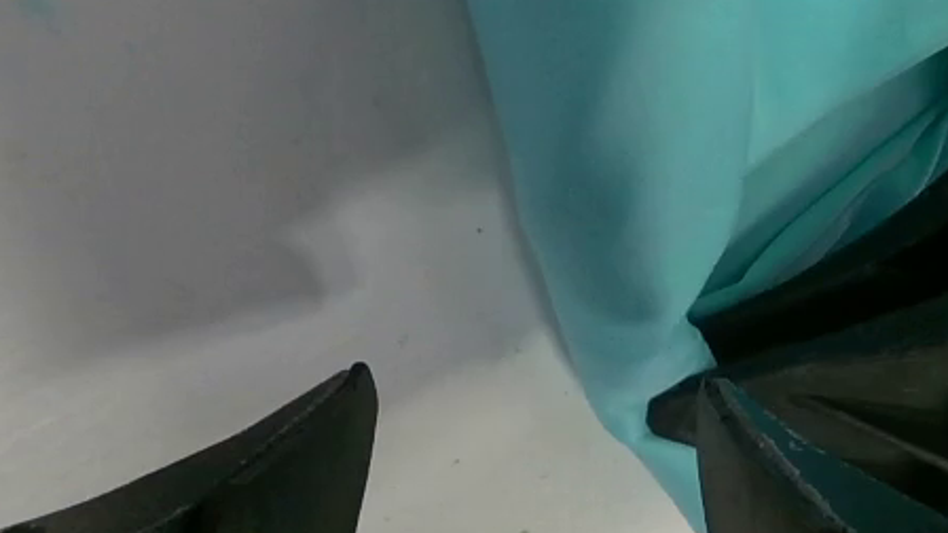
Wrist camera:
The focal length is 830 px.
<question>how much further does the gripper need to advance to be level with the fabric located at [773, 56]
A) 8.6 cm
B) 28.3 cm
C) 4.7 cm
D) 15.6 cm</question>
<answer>A) 8.6 cm</answer>
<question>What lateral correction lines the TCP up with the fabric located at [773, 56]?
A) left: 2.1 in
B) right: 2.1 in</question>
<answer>B) right: 2.1 in</answer>
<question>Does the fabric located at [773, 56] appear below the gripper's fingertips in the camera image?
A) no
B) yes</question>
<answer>A) no</answer>
